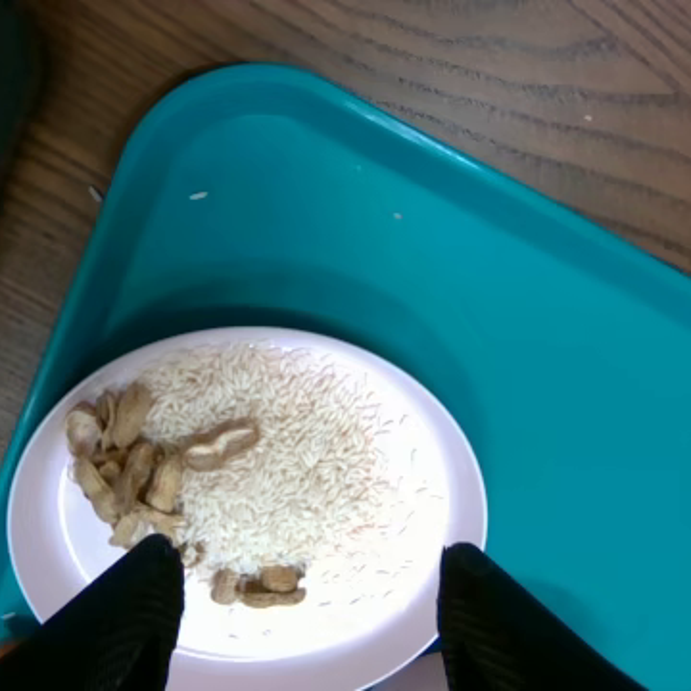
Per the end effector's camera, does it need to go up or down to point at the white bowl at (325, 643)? Down
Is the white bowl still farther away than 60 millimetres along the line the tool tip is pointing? Yep
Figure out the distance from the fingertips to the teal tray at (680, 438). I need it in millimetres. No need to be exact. 230 millimetres
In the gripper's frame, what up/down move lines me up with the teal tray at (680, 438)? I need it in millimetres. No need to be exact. Down: 79 millimetres
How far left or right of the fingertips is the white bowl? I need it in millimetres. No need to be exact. Right: 6 millimetres
